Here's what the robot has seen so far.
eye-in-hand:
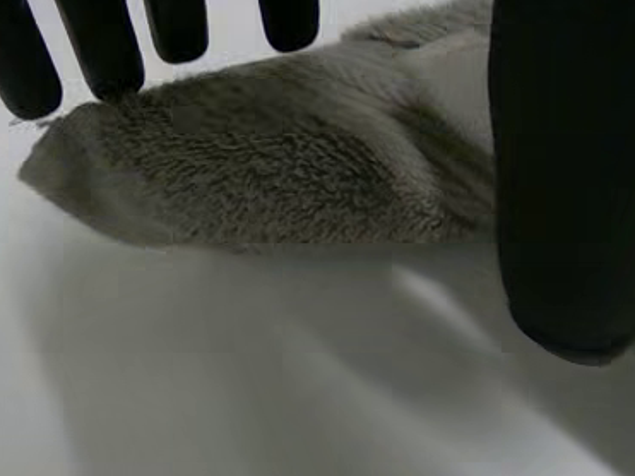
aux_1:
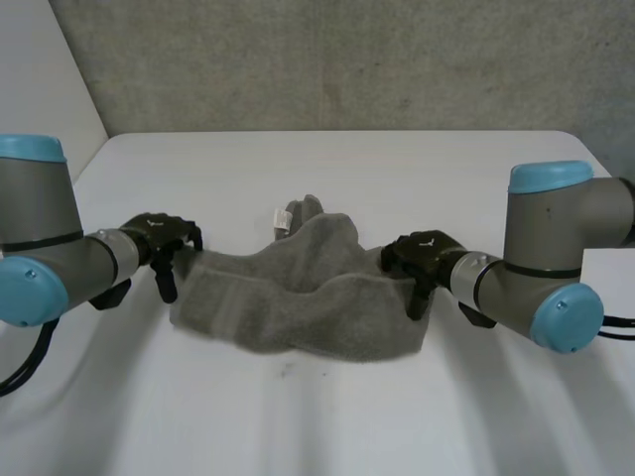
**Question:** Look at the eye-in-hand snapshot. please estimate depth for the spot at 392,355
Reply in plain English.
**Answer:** Around 17.8 cm.

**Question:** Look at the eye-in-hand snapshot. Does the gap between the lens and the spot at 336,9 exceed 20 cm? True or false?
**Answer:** True

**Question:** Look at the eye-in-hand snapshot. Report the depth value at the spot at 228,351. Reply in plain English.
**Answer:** 19.2 cm or so.

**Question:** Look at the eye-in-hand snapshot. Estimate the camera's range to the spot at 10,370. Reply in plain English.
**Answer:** It's 21.1 cm away.

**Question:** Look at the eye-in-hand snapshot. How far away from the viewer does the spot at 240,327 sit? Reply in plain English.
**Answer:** Around 19.6 cm.

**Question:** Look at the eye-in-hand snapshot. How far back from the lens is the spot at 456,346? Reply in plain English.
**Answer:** Maybe 17.4 cm.

